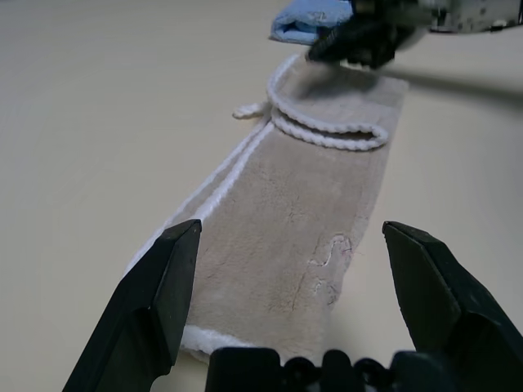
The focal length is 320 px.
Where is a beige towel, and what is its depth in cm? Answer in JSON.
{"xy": [283, 208], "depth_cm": 25.5}
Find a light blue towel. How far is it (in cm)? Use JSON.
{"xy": [297, 24], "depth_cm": 51.1}
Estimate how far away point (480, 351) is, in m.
0.071
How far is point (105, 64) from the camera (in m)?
0.480
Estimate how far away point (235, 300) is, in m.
0.198
